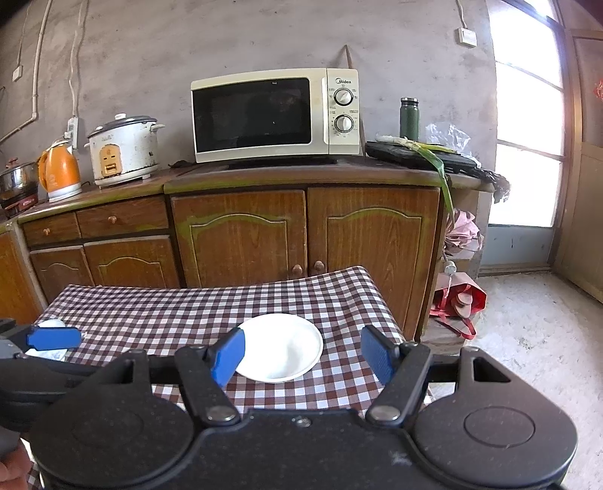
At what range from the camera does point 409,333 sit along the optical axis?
902mm

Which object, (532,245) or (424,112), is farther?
(532,245)

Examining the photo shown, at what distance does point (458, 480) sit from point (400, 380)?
1.42 inches

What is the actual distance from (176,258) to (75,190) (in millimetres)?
596

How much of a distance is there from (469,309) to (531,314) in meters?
0.56

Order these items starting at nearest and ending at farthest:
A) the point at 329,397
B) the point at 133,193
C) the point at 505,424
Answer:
1. the point at 505,424
2. the point at 329,397
3. the point at 133,193

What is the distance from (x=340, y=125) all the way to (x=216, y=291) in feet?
1.75

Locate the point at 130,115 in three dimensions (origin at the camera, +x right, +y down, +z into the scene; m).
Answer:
(-0.800, -0.688, 0.978)

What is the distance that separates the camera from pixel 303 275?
0.78 metres

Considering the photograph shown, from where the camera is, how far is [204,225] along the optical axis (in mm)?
723

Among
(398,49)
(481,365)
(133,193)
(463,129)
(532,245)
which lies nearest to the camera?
(481,365)

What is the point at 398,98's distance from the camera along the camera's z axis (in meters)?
0.99

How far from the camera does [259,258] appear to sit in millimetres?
765

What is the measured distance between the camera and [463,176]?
0.68 m

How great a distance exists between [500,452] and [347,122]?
760mm

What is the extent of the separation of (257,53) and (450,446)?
1.27 m

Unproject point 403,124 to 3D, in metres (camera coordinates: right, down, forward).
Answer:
(0.342, -0.470, 0.821)

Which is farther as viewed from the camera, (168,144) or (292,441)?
(168,144)

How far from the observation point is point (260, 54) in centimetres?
90.8

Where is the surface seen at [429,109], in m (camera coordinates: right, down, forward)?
(0.555, -0.680, 1.004)

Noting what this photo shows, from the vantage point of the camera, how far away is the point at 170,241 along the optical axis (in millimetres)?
757

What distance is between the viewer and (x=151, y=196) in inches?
27.24

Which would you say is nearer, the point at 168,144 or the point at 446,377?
the point at 446,377
